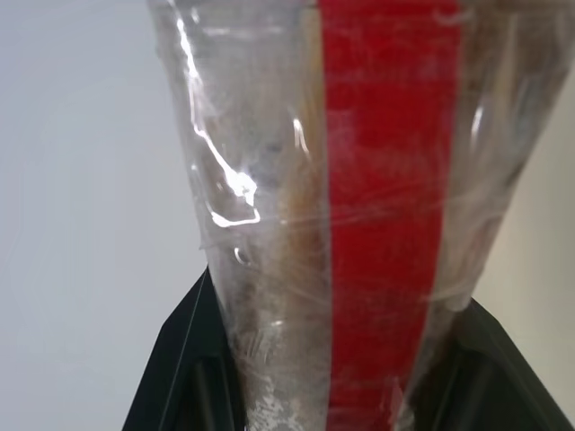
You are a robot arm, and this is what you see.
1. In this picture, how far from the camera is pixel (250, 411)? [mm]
68 mm
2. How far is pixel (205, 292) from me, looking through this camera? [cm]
6.9 cm
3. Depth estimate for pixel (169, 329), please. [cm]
6.6 cm
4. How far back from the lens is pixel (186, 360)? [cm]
6.1 cm
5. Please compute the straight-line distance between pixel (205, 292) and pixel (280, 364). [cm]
2.0 cm
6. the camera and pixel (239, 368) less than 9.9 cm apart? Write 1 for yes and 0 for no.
1
